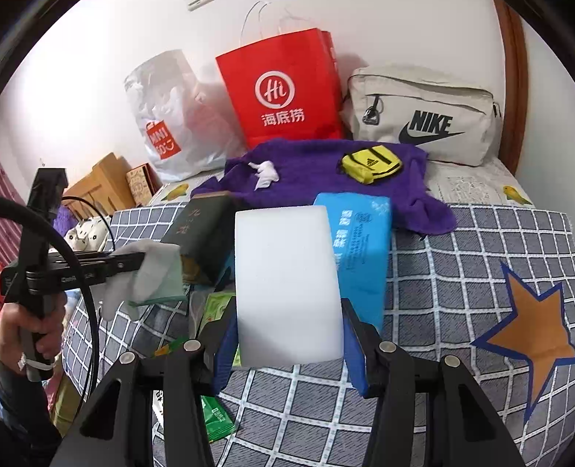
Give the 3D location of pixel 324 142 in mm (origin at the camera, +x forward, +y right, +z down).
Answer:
(428, 73, -186)

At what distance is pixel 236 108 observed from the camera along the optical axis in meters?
0.452

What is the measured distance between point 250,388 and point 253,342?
12.1 cm

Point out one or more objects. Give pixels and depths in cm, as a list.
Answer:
- white sponge block [287, 285]: 9.9 cm
- bed [469, 274]: 19.2 cm
- beige bag [425, 117]: 32.4 cm

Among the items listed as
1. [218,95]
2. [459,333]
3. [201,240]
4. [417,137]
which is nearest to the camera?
[459,333]

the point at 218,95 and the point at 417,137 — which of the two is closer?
the point at 417,137

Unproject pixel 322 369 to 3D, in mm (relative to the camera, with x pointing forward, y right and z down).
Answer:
(170, 31, 118)

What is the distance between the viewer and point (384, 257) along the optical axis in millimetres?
176

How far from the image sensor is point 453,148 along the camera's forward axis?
33.3cm

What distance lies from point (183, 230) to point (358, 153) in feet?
1.025

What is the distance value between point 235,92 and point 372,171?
0.339m

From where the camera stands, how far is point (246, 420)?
0.148 metres

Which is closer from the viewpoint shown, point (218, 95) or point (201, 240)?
point (201, 240)

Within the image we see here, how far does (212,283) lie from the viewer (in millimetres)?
268

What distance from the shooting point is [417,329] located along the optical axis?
17.2 centimetres

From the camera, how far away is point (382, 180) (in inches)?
13.40

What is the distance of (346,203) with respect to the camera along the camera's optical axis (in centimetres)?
23.5

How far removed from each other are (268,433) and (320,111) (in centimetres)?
50.0
